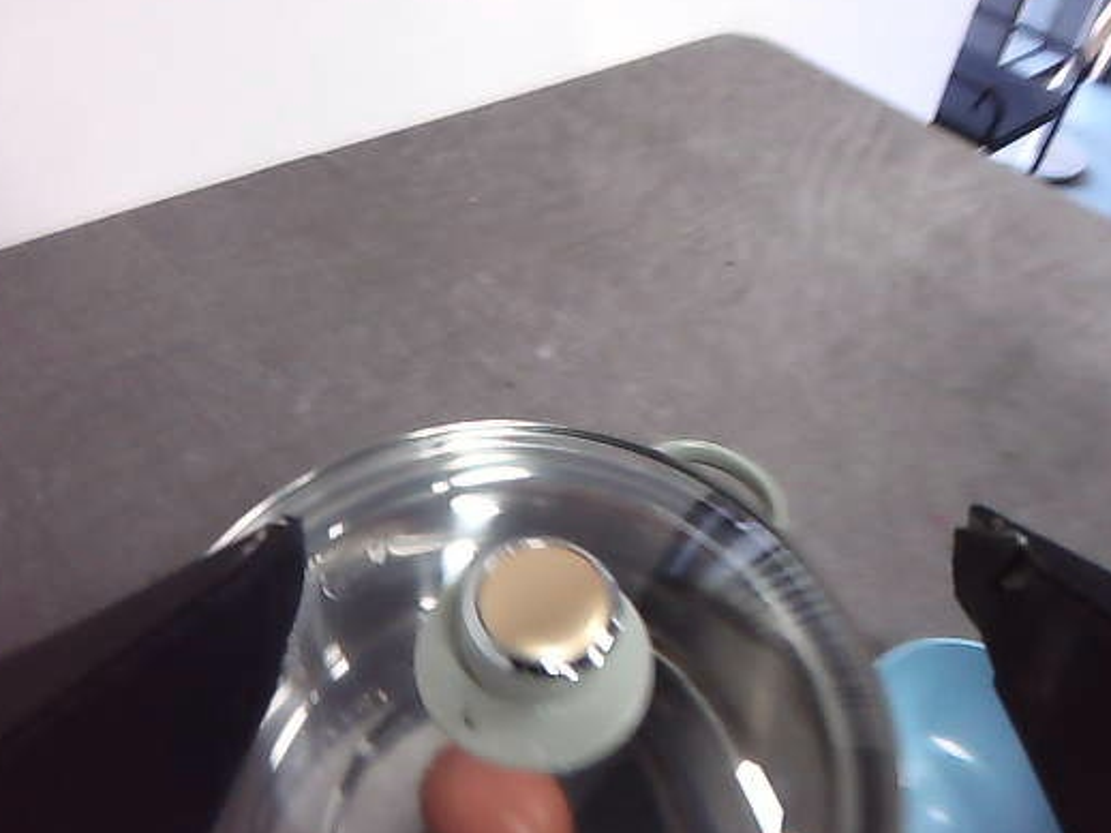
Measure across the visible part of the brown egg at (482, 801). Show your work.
Real size: about 5.4 cm
Edges: (420, 801), (568, 801)
Apparent size = 568 - 420 = 148 px
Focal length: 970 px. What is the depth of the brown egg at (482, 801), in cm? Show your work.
Distance from the camera = focal length * real size / apparent size = 970 * 5.4 / 148 = 35.4 cm
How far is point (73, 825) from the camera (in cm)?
8.6
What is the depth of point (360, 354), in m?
0.613
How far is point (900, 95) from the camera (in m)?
1.538
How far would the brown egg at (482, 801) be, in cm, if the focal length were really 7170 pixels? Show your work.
Distance from the camera = focal length * real size / apparent size = 7170 * 5.4 / 148 = 261.6 cm
